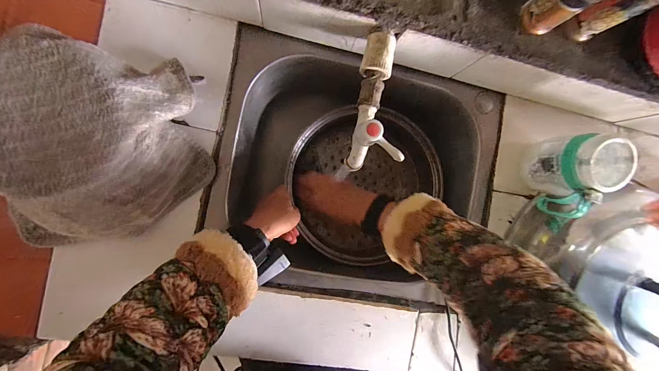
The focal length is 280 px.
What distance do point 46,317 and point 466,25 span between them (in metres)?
0.626

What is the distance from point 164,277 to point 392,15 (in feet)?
1.216

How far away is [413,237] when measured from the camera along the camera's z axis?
344 millimetres

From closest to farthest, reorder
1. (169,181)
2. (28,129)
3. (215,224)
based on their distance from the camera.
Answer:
(28,129) → (169,181) → (215,224)

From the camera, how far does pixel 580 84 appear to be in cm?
37.6

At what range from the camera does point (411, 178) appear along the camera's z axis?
554mm

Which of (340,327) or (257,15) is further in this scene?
(340,327)

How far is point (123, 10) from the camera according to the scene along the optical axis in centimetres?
36.3

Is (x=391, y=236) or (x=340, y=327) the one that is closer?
(x=391, y=236)

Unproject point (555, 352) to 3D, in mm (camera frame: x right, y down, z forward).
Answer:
(170, 126, 211)

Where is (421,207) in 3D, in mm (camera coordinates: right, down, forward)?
(117, 28, 357)

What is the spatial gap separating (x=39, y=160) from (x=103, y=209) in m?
0.068

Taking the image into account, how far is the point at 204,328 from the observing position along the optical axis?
27.1cm

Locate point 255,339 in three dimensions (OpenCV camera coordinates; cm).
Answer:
(-10.3, 21.5, 39.0)

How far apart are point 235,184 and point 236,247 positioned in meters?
0.141

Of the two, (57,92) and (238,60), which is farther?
(238,60)

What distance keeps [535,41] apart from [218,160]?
1.427 feet

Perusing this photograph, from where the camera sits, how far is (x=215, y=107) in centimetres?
39.3

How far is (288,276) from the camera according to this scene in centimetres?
40.3

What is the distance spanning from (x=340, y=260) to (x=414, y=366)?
189 millimetres

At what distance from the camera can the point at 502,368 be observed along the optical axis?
0.232m

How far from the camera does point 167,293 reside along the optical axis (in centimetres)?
25.7

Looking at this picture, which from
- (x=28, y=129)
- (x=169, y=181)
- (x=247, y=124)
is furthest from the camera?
(x=247, y=124)
